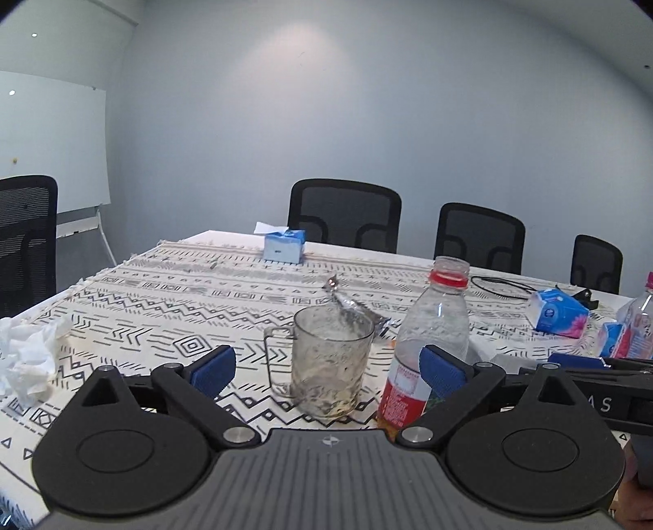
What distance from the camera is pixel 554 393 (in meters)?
0.074

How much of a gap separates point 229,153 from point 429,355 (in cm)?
194.8

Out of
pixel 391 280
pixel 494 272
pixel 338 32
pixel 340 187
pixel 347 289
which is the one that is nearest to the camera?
pixel 347 289

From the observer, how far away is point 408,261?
1013 millimetres

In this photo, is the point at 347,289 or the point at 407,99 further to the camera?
the point at 407,99

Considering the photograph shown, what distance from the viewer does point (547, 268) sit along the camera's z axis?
1.755m

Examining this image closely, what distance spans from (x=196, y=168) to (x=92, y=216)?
0.825 metres

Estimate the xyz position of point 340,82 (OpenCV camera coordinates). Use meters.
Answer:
(0.079, -1.227, 1.620)

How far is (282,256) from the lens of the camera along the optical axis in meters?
0.803

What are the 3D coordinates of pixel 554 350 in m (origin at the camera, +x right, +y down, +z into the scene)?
(0.440, 0.139, 0.456)

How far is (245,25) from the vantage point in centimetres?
150.7

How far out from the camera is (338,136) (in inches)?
67.55

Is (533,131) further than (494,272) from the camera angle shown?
Yes

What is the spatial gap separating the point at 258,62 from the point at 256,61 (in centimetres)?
1.9

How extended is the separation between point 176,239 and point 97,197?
26.64 inches

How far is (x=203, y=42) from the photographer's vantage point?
5.036ft

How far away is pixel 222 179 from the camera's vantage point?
1.797 metres

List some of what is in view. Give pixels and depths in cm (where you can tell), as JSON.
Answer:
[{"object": "foil wrapper", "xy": [351, 304]}, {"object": "clear glass mug", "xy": [327, 363]}, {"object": "uncapped clear bottle", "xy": [433, 338]}, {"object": "blue tissue box", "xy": [284, 245], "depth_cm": 79.6}]
